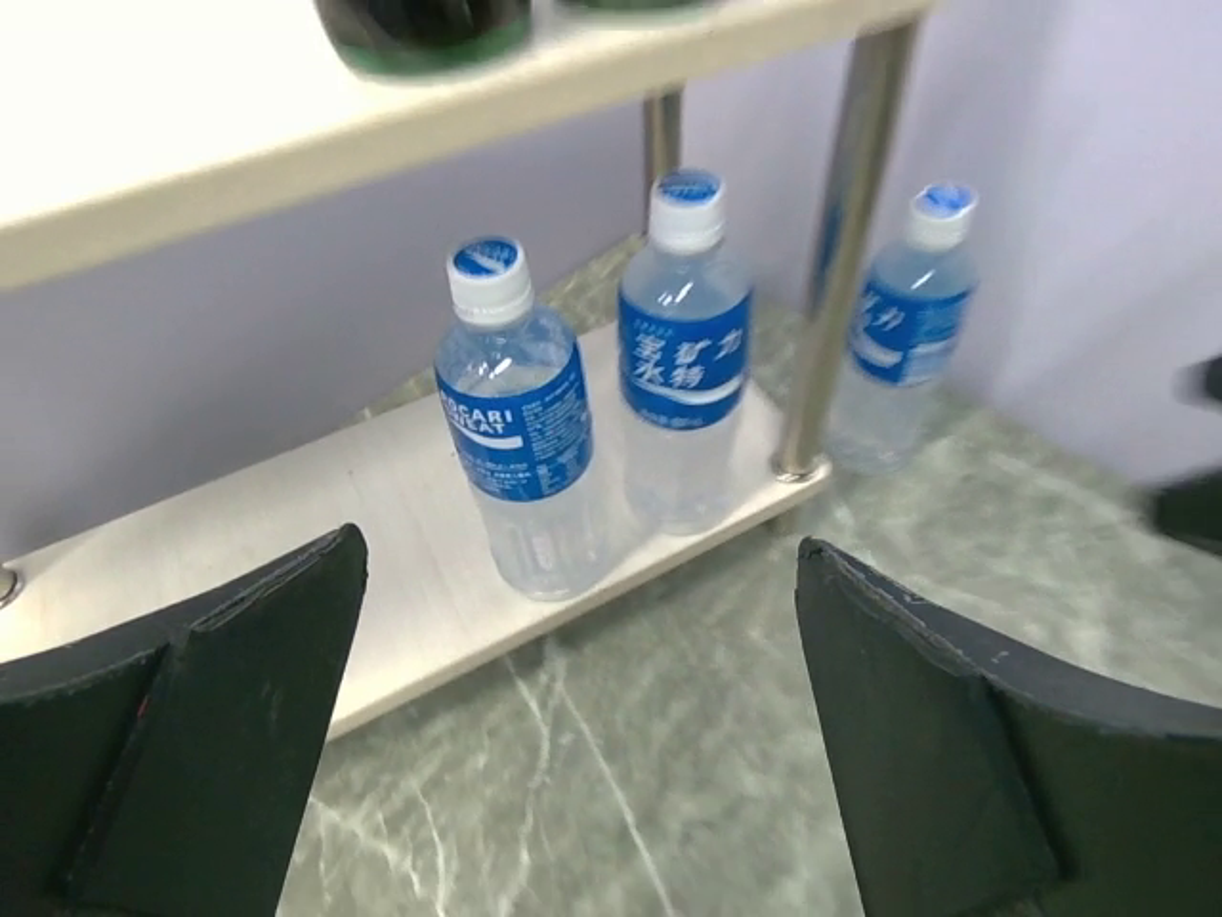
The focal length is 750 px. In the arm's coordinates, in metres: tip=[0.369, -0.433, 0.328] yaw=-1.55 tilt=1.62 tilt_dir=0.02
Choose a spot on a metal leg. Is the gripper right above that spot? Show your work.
Metal leg: pixel (871, 100)
Going straight down, the gripper lands at: (624, 906)
Offset right in the image ≈ 0.104 m
Offset up in the image ≈ 0.210 m
Image right, in the arm's axes = (cos(yaw), sin(yaw)) = (cos(-1.55), sin(-1.55)) = (0.021, -1.000)
Image up, in the arm's axes = (-sin(yaw), cos(yaw)) = (1.000, 0.021)
Move = offset right × image right + offset up × image up = 0.104 × (0.021, -1.000) + 0.210 × (1.000, 0.021) = (0.212, -0.100) m
Goal = tip + move = (0.369, -0.433) + (0.212, -0.100) = (0.581, -0.533) m
Distance to move = √(0.212² + (-0.100)²) = 0.234 m
Lined up (within 0.02 m)? 0.234 ≥ 0.02, so no
